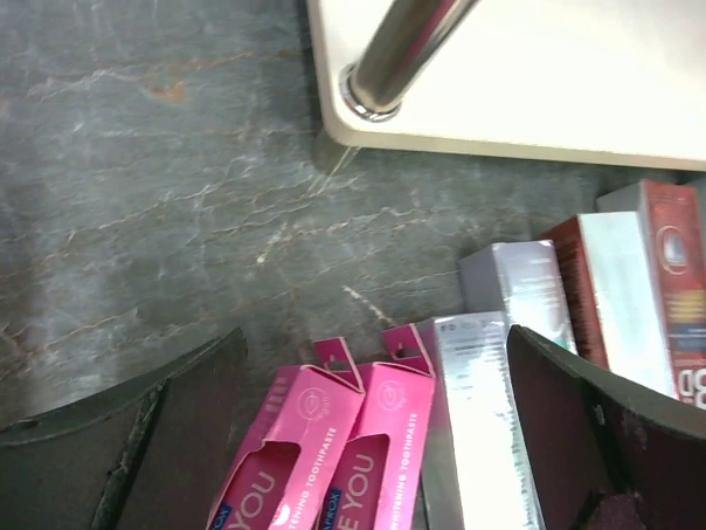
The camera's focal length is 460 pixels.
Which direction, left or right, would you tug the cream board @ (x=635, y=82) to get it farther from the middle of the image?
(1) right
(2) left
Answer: 1
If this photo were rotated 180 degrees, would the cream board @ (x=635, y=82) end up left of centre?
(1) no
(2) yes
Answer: 2
